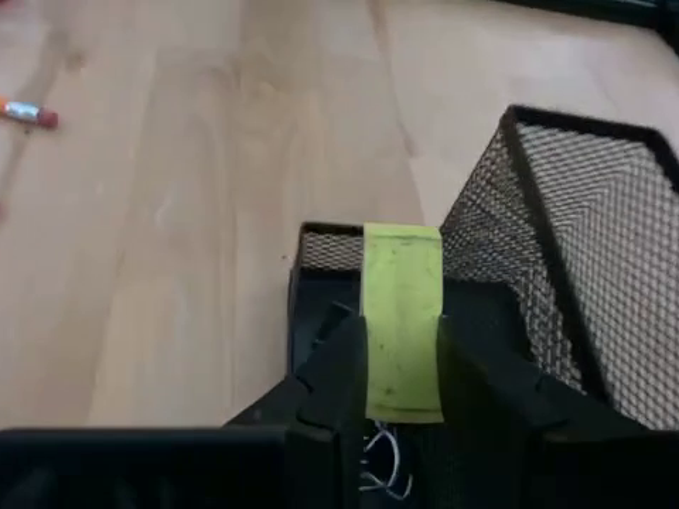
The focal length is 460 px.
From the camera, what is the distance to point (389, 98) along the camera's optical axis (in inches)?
11.30

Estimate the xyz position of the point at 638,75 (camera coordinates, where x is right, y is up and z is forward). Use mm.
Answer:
(253, 152, 376)

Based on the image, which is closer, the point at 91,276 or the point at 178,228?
the point at 91,276

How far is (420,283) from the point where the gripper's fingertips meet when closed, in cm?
1.3

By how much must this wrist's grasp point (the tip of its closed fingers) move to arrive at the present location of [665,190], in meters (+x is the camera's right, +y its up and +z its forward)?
(0.079, 0.037, 0.018)

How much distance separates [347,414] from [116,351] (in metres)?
0.129

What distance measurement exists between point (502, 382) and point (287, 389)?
3.3cm

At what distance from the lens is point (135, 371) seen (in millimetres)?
166

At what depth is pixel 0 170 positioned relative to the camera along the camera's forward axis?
0.657 feet

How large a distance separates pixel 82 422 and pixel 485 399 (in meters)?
0.140

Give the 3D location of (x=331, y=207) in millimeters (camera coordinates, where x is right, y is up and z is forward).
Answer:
(-4, 23, 228)

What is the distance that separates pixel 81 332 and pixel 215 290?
0.050 m

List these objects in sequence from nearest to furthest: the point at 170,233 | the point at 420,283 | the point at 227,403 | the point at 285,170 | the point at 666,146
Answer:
the point at 420,283 → the point at 666,146 → the point at 227,403 → the point at 170,233 → the point at 285,170

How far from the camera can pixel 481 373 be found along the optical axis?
7.3cm

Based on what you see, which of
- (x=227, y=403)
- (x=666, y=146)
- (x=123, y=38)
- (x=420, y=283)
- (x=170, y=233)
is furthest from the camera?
(x=123, y=38)

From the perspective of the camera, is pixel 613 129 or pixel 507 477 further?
pixel 613 129

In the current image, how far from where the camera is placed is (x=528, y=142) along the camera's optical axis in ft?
0.450

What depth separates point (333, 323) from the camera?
0.586 feet

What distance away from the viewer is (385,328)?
10.6cm

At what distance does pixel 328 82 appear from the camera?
0.282 meters

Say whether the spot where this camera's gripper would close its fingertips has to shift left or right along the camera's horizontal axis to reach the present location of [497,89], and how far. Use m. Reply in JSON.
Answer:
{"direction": "right", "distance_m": 0.097}

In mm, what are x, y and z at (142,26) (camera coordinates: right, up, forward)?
(-117, 136, 275)

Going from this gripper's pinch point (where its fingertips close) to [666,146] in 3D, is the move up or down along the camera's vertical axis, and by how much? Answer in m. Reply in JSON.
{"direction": "up", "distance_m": 0.051}

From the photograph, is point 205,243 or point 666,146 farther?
point 205,243

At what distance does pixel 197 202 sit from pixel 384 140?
112 millimetres

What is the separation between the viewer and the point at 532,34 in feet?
1.236

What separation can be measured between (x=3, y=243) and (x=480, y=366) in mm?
189
